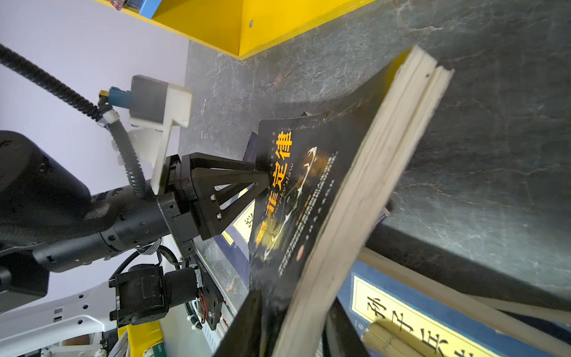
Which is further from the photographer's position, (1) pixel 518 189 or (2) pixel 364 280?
(2) pixel 364 280

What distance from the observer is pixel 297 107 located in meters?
0.267

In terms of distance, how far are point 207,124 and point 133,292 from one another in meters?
0.314

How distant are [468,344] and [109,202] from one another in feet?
0.916

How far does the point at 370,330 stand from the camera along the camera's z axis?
161mm

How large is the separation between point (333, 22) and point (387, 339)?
267 mm

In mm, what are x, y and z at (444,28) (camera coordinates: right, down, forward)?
(114, -100, 153)

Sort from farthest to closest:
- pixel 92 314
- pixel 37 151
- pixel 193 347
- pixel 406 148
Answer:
pixel 193 347 > pixel 92 314 > pixel 37 151 > pixel 406 148

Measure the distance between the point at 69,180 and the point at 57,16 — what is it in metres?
0.522

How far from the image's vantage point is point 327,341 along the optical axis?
74 millimetres

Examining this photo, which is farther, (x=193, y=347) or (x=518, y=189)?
(x=193, y=347)

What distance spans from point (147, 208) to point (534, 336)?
0.271 m

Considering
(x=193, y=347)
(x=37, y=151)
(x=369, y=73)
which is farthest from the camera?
(x=193, y=347)

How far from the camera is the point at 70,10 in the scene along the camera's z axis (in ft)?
1.530

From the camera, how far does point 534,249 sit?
4.80 inches

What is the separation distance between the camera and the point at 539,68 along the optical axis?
12.0cm

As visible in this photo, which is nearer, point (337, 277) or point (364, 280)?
point (337, 277)

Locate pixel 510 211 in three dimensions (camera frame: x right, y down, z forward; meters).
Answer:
(0.134, 0.018, 0.129)

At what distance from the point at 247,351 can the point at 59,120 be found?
0.681 metres

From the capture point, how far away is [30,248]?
0.615ft

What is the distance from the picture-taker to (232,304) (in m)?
0.385

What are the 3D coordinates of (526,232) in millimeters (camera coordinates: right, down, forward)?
(138, 29, 124)

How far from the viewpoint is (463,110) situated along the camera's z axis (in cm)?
14.6
